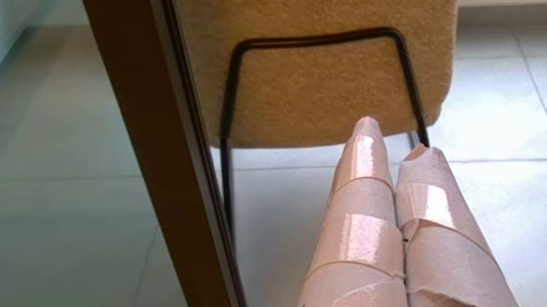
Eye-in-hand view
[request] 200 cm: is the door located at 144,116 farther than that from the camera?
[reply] nope
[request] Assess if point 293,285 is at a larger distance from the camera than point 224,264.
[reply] yep
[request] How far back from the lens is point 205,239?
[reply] 109 cm, roughly.
